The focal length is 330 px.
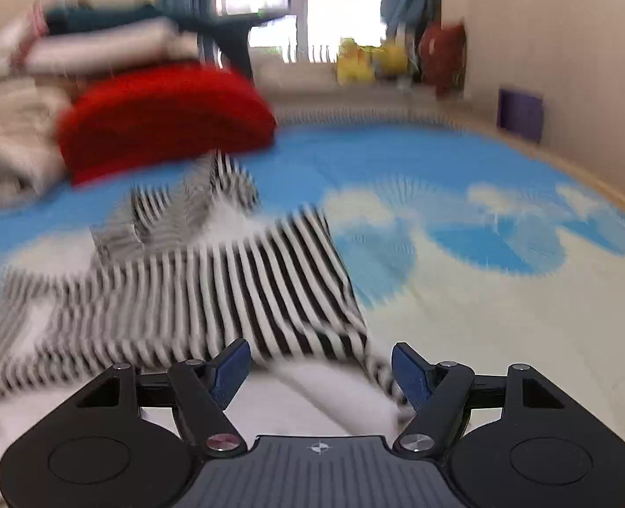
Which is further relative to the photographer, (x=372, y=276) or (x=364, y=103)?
(x=364, y=103)

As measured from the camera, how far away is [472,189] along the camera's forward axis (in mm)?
601

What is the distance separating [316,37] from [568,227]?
1.920 m

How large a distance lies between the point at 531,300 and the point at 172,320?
39.7cm

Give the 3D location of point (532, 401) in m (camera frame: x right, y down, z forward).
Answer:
(0.061, 0.040, 0.068)

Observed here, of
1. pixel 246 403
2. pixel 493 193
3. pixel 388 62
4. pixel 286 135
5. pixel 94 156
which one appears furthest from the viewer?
pixel 388 62

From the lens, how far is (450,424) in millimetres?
60

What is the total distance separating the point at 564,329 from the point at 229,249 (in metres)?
0.408

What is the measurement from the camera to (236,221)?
45.5 cm

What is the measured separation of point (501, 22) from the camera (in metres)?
0.982

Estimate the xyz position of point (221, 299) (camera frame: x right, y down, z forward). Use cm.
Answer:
(-9.1, 4.5, 31.7)

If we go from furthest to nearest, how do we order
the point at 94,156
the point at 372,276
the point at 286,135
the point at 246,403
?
the point at 286,135 → the point at 94,156 → the point at 372,276 → the point at 246,403

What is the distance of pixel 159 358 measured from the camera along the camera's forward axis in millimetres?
251

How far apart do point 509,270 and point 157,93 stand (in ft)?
2.529

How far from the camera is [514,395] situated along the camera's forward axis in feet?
0.214

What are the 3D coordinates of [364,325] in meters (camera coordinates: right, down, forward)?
(0.049, 0.067, 0.302)

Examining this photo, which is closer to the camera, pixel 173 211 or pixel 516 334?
pixel 516 334

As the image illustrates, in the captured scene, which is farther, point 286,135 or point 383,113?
point 383,113

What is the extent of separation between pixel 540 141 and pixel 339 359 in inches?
54.32

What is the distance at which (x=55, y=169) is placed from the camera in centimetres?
64.9

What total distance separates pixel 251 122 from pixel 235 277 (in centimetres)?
53.5

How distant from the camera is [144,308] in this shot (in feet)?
1.007

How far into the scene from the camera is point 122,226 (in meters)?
0.428
